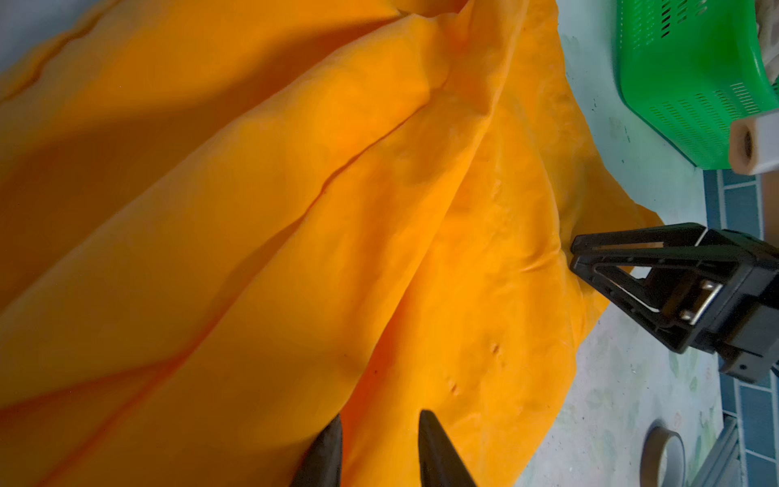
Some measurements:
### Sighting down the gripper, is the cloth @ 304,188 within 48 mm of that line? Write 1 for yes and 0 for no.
0

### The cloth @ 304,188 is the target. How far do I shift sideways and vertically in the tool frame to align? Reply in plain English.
The sideways and vertical offset from the gripper's axis to the cloth @ 304,188 is 27 mm to the left and 65 mm up.

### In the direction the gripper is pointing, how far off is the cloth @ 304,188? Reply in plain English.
The axial distance from the jaws to the cloth @ 304,188 is 43 mm.

